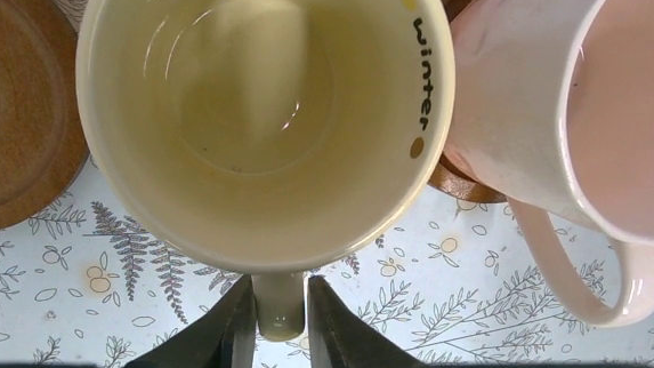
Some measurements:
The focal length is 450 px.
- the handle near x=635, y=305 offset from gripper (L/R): 11.7 centimeters to the right
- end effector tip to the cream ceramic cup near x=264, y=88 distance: 6.4 centimeters
